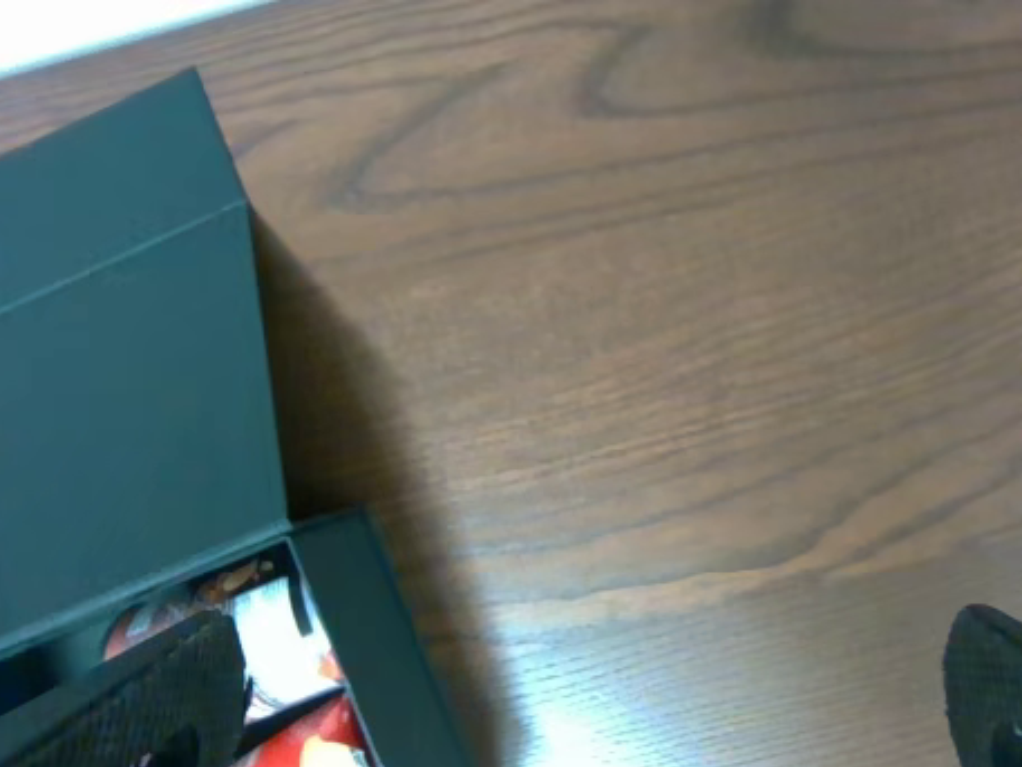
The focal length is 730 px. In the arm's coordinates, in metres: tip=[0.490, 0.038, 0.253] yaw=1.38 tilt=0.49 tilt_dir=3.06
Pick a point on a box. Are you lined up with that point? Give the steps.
Box: pixel (86, 466)
Spot straight below the gripper: (617, 502)
Gap right in the image ≈ -0.238 m
Gap up in the image ≈ 0.017 m
Image right, in the arm's axes = (cos(yaw), sin(yaw)) = (cos(1.38), sin(1.38)) = (0.190, 0.982)
Image up, in the arm's axes = (-sin(yaw), cos(yaw)) = (-0.982, 0.190)
Move = gap right · image right + gap up · image up = -0.238 · (0.190, 0.982) + 0.017 · (-0.982, 0.190) = (-0.062, -0.230) m
Target = tip + move = (0.490, 0.038) + (-0.062, -0.230) = (0.428, -0.192) m
Length of the move = √((-0.062)² + (-0.230)²) = 0.238 m
Lined up (within 0.02 m)? 0.238 ≥ 0.02, so no
